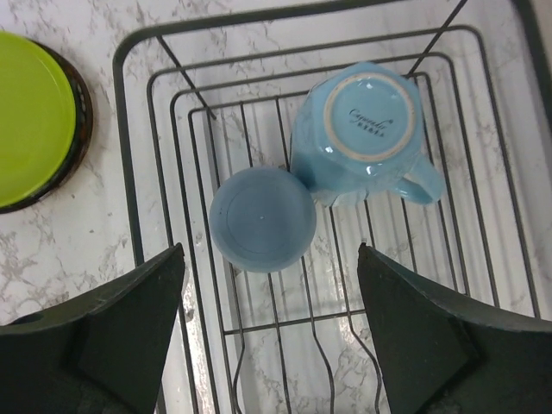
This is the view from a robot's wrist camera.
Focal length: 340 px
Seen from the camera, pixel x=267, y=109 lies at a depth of 311 mm.
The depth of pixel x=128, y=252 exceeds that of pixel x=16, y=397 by 251 mm.
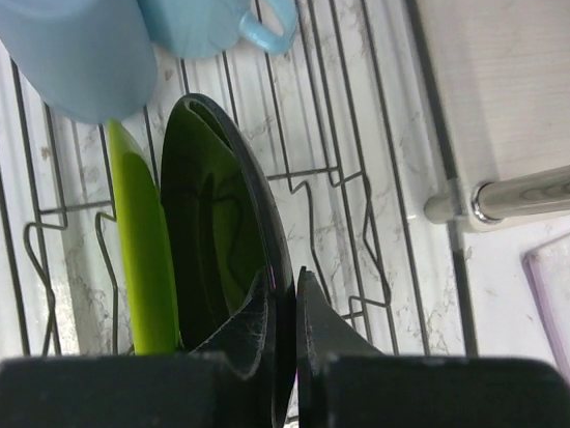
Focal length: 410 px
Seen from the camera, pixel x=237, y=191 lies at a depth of 180 mm.
